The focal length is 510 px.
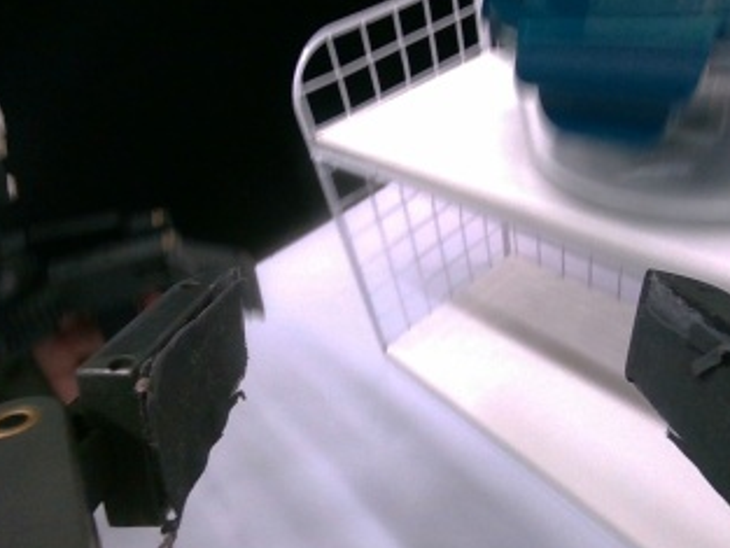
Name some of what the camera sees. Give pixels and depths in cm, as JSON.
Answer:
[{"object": "bowl", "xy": [710, 159], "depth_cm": 17.6}]

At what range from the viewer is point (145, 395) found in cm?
6.8

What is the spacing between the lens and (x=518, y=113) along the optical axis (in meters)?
0.255

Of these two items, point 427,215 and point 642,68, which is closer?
point 642,68

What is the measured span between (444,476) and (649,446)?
126 mm

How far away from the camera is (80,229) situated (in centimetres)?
21.5

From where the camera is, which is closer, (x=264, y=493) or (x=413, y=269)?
(x=264, y=493)

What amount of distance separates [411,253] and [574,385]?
0.233m

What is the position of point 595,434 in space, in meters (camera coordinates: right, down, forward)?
(0.143, 0.100, 0.307)

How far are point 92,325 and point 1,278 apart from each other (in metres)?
0.039

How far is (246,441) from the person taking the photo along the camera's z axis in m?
0.392

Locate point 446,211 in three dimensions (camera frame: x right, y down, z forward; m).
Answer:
(0.092, -0.071, 0.568)

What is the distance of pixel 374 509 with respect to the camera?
322mm

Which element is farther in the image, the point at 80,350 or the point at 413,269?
the point at 413,269

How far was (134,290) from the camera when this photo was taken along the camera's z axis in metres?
0.199

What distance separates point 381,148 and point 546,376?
20.1 centimetres

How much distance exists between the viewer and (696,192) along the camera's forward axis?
163 mm

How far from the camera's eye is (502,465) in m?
0.322
